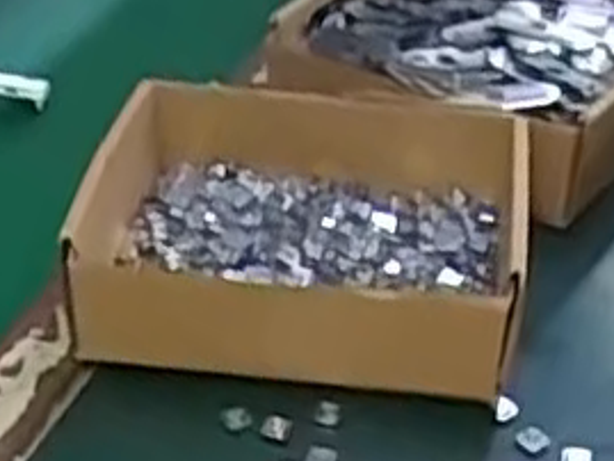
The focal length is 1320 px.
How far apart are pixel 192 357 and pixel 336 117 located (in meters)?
0.136

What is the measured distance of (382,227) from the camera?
1.844ft

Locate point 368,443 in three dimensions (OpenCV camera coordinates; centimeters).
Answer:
(2.2, 7.6, 47.3)

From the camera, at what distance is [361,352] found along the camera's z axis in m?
0.476

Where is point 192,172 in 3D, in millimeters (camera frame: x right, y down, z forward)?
(-50, -26, 586)

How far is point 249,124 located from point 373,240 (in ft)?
0.260

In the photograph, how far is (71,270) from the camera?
0.473 metres

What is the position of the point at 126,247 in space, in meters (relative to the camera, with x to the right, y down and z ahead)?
(-0.073, 0.007, 0.537)

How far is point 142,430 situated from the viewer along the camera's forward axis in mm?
475

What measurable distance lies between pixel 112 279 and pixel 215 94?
4.97 inches

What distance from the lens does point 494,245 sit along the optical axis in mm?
550

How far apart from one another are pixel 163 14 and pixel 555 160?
395 millimetres

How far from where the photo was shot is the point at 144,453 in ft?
1.527

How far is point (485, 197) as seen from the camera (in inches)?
22.78

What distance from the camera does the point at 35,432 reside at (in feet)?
1.540

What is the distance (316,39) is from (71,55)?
0.340 metres

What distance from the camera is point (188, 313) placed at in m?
0.471
